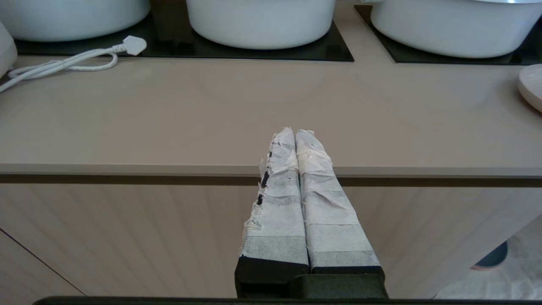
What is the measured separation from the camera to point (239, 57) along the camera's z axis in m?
0.51

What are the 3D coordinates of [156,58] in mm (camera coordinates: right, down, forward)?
(-207, -175, 500)

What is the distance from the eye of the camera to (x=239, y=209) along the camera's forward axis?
14.84 inches

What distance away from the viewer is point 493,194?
1.204 ft

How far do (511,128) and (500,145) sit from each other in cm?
5.3

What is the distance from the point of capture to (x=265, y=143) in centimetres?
35.5

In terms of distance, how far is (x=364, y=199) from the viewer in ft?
1.21

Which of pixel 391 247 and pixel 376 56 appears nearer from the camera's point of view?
pixel 391 247

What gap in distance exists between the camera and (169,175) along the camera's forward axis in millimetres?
334

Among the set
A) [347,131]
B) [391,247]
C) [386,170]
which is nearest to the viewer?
[386,170]

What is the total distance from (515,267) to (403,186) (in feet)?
1.96

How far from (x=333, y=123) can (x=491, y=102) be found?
27.0 centimetres

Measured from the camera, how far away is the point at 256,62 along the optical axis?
0.50m

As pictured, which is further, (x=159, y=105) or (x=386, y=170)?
(x=159, y=105)

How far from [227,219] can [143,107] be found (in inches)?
7.93

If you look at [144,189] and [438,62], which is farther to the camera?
[438,62]

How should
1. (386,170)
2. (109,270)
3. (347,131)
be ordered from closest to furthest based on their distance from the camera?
(386,170), (347,131), (109,270)

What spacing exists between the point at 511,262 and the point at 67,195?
0.95 m

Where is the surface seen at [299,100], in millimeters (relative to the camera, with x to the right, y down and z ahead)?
(43, -83, 423)

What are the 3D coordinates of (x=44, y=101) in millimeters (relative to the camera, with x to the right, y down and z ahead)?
(-335, -80, 407)

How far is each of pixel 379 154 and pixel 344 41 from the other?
0.33 metres

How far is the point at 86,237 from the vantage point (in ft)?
1.41

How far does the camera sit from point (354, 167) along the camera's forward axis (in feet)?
1.09
